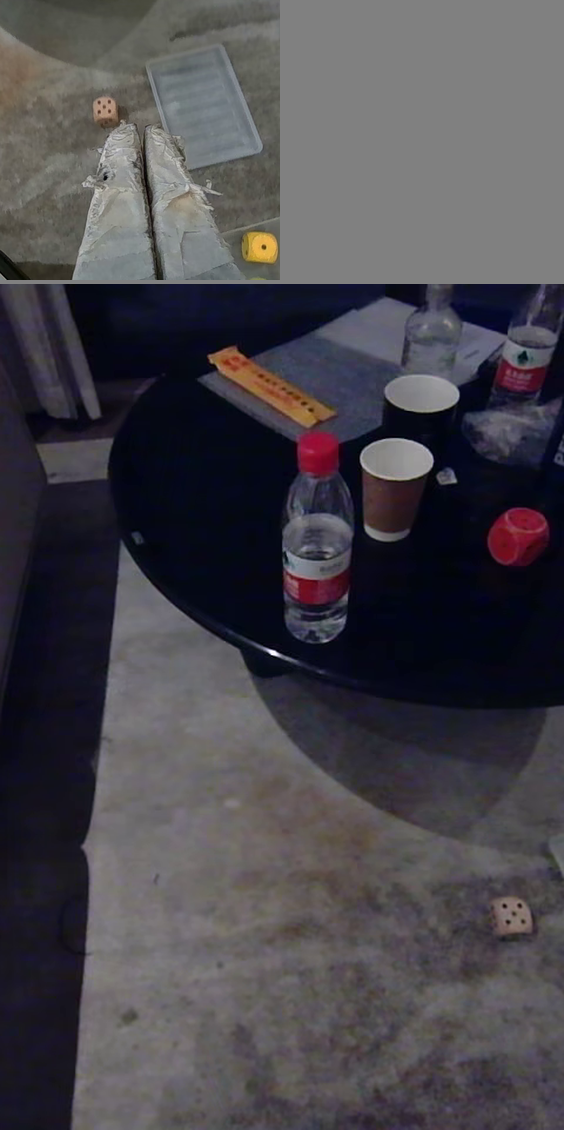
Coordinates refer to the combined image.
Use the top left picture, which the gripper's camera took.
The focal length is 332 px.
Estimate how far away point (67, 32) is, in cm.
82.5
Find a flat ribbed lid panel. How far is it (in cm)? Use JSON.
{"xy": [202, 105], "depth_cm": 72.9}
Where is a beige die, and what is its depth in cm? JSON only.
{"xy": [105, 110], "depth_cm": 69.5}
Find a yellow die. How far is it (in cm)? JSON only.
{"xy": [259, 248], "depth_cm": 58.0}
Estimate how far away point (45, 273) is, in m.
0.66
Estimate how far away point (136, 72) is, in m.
0.77
